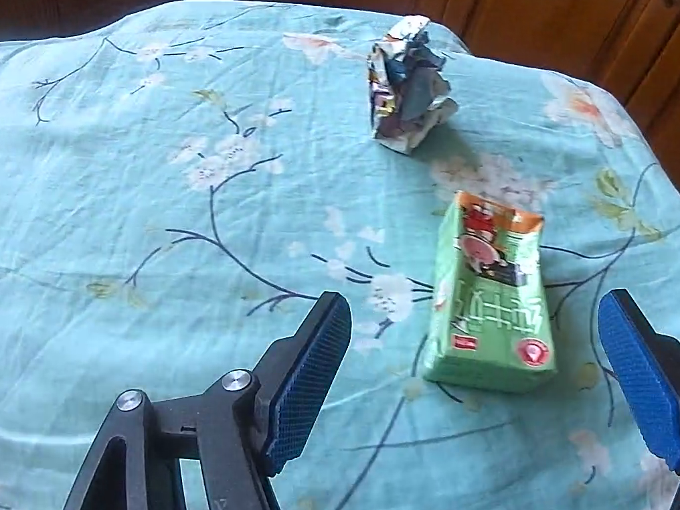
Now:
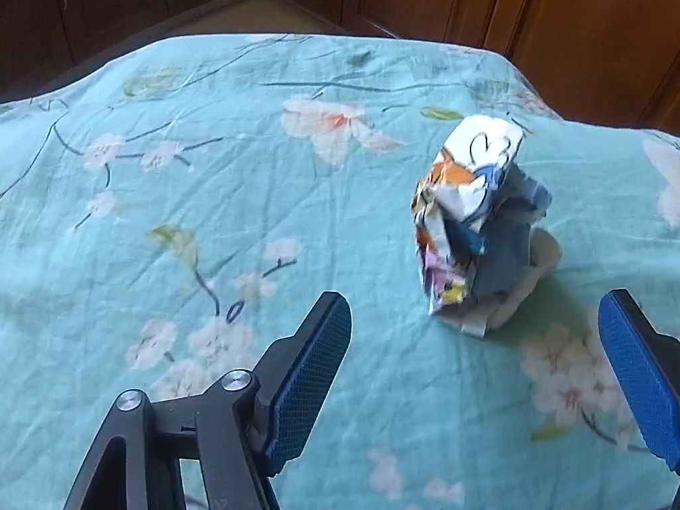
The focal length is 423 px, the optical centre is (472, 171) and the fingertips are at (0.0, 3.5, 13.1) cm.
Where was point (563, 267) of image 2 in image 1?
[463, 128]
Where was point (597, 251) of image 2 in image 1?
[490, 125]
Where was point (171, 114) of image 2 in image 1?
[202, 34]
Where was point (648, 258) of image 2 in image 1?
[529, 135]
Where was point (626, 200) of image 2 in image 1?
[517, 101]
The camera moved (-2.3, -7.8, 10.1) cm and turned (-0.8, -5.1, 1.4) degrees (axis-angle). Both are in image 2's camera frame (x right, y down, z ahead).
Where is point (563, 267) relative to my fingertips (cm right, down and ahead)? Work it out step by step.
In image 1: (463, 128)
Lens distortion: small
With the camera's turn undone = (463, 128) rotated by (0.8, 5.1, -1.4) degrees = (500, 122)
Parallax in y = 122 - 267 = -145 px
Pixels from centre = 122 - 171 = -49 px
Depth = (focal length · move down - pixels from centre · move ahead) / parallax = (423 · (-7.8) - (-49) · 10.1) / (-145) = (-3299.4 - (-494.9)) / (-145) = -2804.5 / (-145) = 19.3 cm
Right of the camera ≈ 4.3 cm
Down from the camera ≈ 4.5 cm
Offset = (right, down, depth) - fingertips = (4.3, 4.5, 19.3) - (0.0, 3.5, 13.1) = (4.3, 1.0, 6.2) cm
Between the fingers? no
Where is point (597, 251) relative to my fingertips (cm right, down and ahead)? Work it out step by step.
In image 1: (490, 125)
Lens distortion: small
With the camera's turn undone = (490, 125) rotated by (0.8, 5.1, -1.4) degrees = (527, 118)
Parallax in y = 118 - 251 = -133 px
Pixels from centre = 118 - 171 = -53 px
Depth = (focal length · move down - pixels from centre · move ahead) / parallax = (423 · (-7.8) - (-53) · 10.1) / (-133) = (-3299.4 - (-535.3)) / (-133) = -2764.1 / (-133) = 20.8 cm
Right of the camera ≈ 6.4 cm
Down from the camera ≈ 4.1 cm
Offset = (right, down, depth) - fingertips = (6.4, 4.1, 20.8) - (0.0, 3.5, 13.1) = (6.4, 0.6, 7.7) cm
Between the fingers? no
